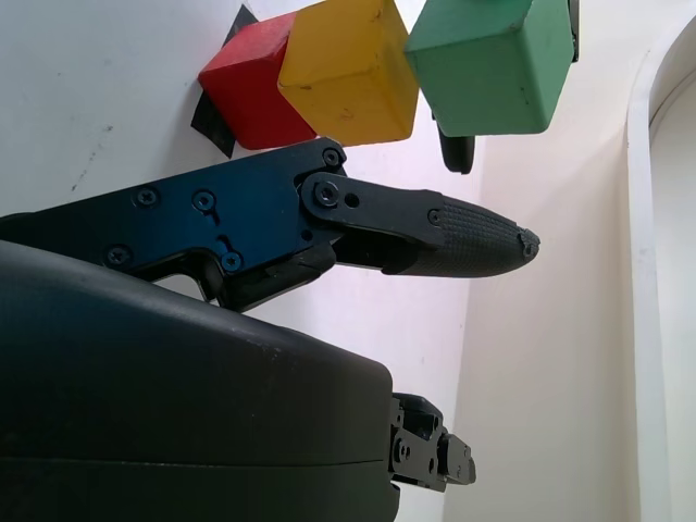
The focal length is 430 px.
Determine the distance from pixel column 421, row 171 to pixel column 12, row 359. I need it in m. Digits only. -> 0.492
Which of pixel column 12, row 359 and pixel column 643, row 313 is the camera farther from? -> pixel column 643, row 313
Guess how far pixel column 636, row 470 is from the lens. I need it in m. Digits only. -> 0.498
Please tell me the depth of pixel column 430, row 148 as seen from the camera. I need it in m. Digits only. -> 0.537
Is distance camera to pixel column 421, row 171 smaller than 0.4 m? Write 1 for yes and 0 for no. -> 0
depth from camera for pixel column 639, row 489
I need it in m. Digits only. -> 0.475
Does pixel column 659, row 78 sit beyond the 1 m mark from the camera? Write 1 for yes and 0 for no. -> 0
